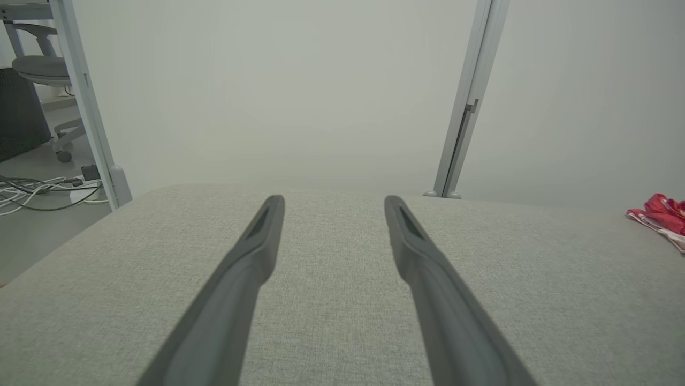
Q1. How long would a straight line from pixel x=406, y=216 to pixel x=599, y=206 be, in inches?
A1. 39.4 inches

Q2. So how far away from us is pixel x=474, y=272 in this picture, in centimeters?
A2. 28.3 centimeters

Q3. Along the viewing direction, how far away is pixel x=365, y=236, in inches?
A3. 13.1 inches

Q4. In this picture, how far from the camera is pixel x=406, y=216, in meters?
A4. 0.091 meters

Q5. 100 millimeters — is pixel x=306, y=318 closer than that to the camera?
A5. no

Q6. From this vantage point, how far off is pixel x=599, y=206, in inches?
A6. 29.7 inches

